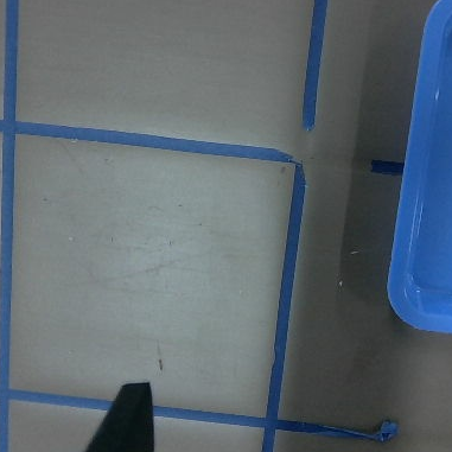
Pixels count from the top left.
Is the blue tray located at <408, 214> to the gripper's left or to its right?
The answer is right.
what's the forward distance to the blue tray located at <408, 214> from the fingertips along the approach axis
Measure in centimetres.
26.3cm or so.
